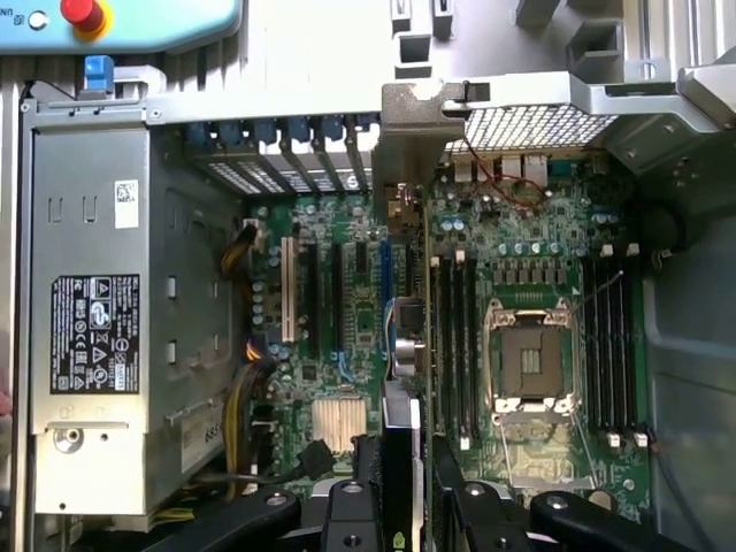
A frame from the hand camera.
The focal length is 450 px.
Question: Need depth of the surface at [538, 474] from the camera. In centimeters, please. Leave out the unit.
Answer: 36.2

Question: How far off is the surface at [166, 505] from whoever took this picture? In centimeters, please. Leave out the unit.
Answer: 30.9

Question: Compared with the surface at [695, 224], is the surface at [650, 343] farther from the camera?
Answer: yes

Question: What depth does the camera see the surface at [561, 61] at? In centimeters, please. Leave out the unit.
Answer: 39.4

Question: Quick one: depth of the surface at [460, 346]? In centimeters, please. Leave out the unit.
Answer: 37.0

